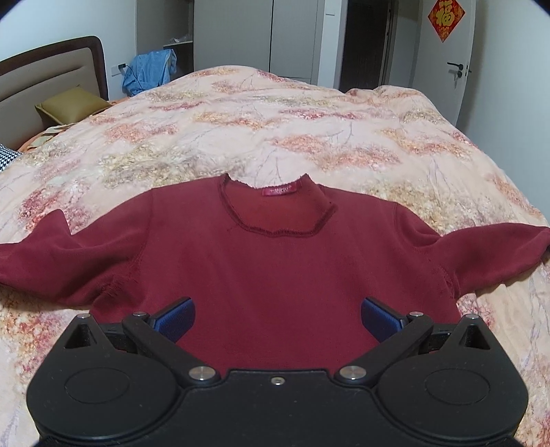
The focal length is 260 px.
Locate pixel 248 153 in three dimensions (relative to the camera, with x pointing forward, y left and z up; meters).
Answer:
(0.472, 0.056, 0.160)

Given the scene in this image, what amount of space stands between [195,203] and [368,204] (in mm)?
224

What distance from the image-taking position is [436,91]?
1.672 metres

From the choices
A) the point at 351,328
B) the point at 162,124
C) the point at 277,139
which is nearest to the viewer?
the point at 351,328

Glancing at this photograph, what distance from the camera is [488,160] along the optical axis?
543 millimetres

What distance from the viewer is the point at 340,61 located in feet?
6.762

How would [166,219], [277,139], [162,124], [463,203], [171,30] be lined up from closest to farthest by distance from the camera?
1. [166,219]
2. [463,203]
3. [277,139]
4. [162,124]
5. [171,30]

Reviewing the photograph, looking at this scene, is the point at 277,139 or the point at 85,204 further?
the point at 277,139

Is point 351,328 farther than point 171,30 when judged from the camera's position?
No

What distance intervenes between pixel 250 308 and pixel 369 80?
13.770 feet

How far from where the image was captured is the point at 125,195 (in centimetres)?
34.2

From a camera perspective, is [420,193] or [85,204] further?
[420,193]

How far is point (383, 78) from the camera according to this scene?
10.337ft

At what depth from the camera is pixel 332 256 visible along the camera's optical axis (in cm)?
25.2

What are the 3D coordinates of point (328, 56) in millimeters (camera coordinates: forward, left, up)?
(2027, -493, 1764)

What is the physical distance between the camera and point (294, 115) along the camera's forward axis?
72.0 cm

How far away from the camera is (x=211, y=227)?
28.4cm

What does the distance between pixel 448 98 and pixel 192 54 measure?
2.597 m

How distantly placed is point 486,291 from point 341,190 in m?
0.248

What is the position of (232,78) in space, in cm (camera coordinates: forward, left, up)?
(112.3, 23.4, 81.4)

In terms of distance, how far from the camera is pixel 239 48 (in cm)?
203.3

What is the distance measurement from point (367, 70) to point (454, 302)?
13.532 feet

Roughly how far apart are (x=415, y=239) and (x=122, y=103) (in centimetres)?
122.2
